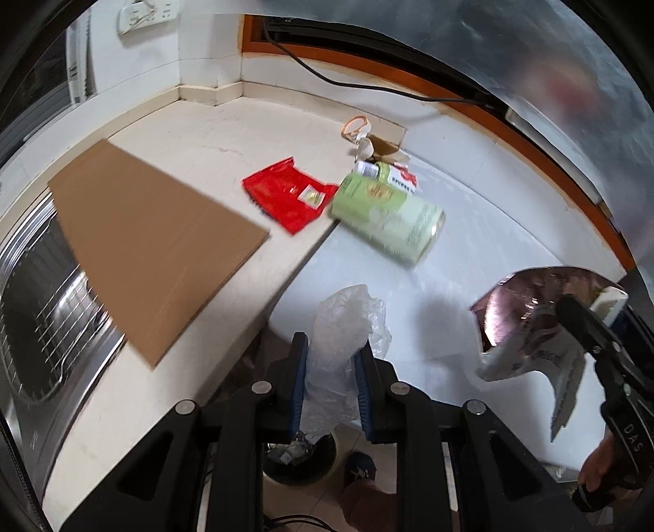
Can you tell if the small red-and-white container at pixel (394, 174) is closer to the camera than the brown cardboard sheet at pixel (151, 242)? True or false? False
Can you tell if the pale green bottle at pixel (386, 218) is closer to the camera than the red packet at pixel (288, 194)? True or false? True
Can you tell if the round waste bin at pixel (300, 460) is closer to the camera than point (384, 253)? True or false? False
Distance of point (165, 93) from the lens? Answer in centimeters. 39.6 cm
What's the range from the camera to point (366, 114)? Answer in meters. 0.396 m
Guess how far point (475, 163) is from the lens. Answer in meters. 0.357 m
